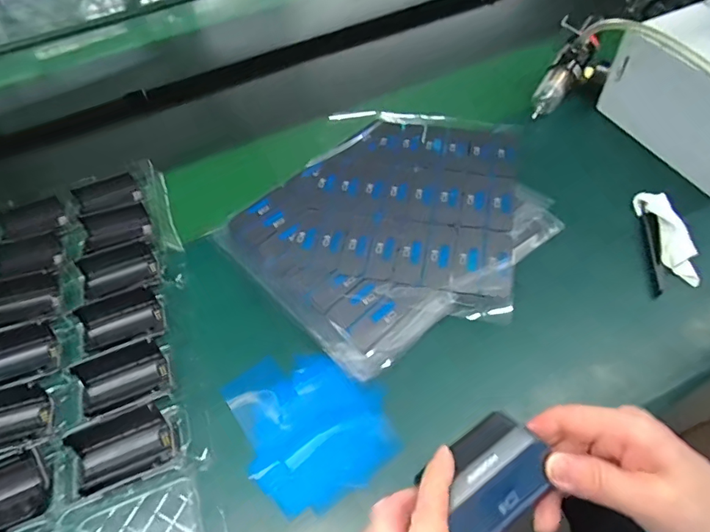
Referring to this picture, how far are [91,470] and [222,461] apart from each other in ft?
0.331

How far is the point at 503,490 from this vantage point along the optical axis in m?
0.256

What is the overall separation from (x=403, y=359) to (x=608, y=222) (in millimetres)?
256

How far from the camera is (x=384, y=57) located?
1.529m

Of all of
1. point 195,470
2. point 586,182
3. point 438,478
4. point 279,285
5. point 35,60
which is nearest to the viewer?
point 438,478

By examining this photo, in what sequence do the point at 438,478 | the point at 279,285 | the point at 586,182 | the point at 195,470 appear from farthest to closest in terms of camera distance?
the point at 586,182 > the point at 279,285 > the point at 195,470 > the point at 438,478

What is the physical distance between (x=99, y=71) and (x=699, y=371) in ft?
5.259

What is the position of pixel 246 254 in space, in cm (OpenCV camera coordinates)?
(-10.6, -1.2, 46.0)

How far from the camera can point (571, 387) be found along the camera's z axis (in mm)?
368

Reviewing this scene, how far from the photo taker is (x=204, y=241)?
483mm

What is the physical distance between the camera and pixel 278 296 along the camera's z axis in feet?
1.413

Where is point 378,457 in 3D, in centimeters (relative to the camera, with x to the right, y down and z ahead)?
(1.8, 14.5, 35.6)

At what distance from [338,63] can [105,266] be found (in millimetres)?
1356

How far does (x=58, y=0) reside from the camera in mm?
1262

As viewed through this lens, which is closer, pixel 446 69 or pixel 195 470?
pixel 195 470

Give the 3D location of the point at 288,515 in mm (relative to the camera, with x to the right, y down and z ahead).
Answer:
(-47, 178, 339)

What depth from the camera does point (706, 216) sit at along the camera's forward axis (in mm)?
497

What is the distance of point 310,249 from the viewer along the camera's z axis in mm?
453

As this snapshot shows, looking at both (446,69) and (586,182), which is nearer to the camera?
(586,182)

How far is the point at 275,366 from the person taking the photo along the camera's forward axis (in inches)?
15.81

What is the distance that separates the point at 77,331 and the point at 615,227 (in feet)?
1.729

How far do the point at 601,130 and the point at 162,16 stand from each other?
1.342m

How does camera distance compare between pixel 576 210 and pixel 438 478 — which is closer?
pixel 438 478
